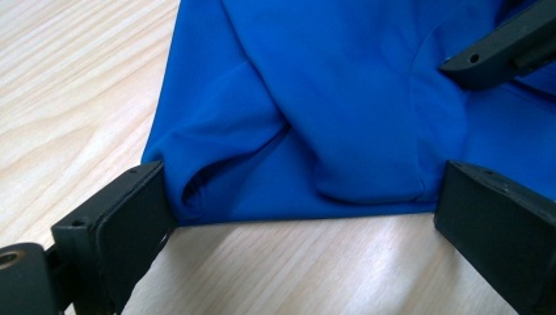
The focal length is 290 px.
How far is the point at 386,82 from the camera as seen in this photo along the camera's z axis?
4.06 inches

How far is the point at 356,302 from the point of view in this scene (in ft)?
0.300

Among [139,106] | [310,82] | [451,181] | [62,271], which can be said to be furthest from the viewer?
[139,106]

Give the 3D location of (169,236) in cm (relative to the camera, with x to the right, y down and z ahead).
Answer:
(-3.8, 2.8, 9.9)

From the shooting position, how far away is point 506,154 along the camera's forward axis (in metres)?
0.097

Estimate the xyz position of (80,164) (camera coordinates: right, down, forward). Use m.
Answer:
(-0.080, 0.003, 0.115)

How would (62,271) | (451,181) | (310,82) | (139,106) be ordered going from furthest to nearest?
(139,106) > (310,82) > (451,181) > (62,271)

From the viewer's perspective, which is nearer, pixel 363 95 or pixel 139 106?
pixel 363 95

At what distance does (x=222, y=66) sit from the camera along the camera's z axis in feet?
0.391

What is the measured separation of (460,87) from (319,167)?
0.203 ft

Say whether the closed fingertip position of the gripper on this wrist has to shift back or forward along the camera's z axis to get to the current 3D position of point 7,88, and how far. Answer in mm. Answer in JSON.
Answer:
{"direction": "forward", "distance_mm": 21}

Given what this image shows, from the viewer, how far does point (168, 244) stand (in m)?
0.100

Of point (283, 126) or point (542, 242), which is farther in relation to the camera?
point (283, 126)

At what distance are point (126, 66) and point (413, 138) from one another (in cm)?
13.2

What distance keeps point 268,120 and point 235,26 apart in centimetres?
5.1

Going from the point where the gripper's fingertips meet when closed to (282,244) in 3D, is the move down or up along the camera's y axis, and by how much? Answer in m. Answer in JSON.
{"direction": "down", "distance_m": 0.023}

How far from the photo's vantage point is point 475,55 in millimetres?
91

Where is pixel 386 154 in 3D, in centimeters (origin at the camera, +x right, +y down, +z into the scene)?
(3.4, -0.1, 9.0)

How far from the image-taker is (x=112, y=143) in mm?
119

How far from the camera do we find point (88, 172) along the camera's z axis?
0.114m

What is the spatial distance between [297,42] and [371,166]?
55 millimetres

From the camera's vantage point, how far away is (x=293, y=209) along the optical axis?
3.67 inches

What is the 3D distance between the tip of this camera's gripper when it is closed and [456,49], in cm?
8.1

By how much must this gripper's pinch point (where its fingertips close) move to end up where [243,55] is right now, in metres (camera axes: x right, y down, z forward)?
(-0.024, -0.050, 0.006)

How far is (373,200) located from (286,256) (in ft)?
0.115

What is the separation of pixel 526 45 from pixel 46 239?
0.171 m
